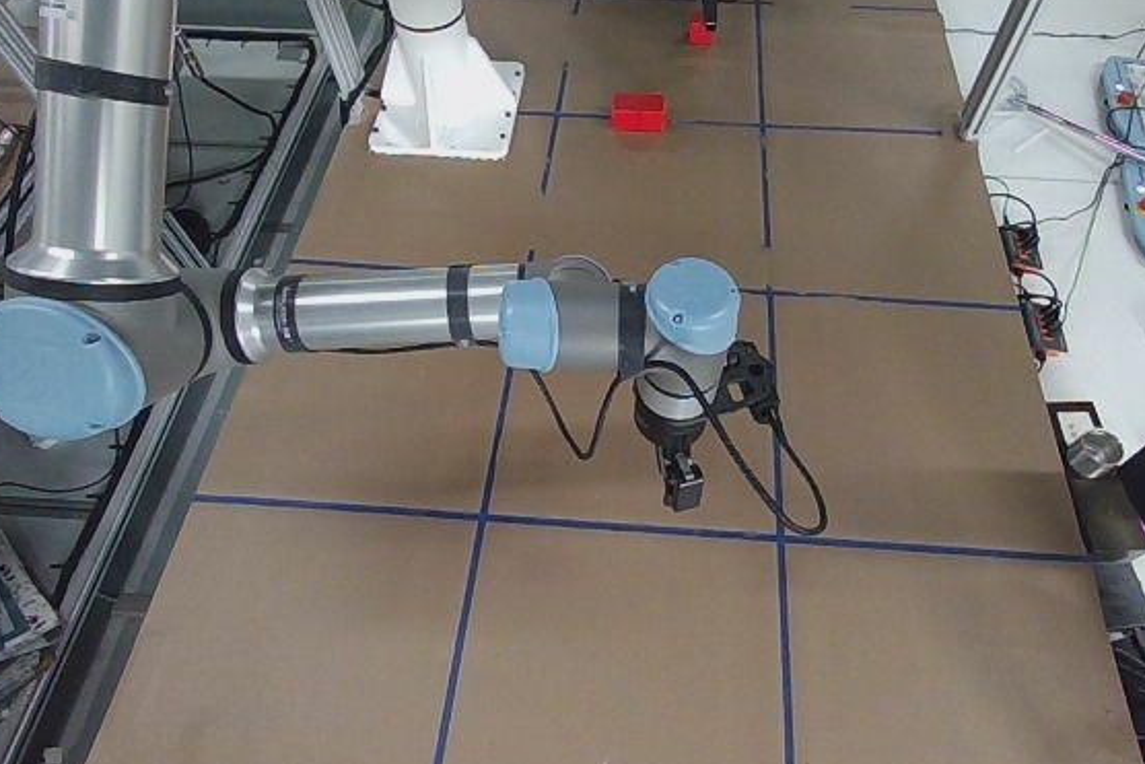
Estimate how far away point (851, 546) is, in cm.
100.2
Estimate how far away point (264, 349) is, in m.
0.73
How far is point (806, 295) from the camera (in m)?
1.23
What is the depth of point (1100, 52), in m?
1.77
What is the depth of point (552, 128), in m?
1.46
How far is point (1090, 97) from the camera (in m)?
1.67
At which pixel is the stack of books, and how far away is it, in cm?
(13, 633), 151.8 cm
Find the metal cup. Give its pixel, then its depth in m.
(1094, 452), 1.089 m
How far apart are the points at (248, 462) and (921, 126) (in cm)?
129.7
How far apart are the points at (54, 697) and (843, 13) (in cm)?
223.1
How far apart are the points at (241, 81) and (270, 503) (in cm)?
211.4
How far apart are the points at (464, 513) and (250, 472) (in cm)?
31.0
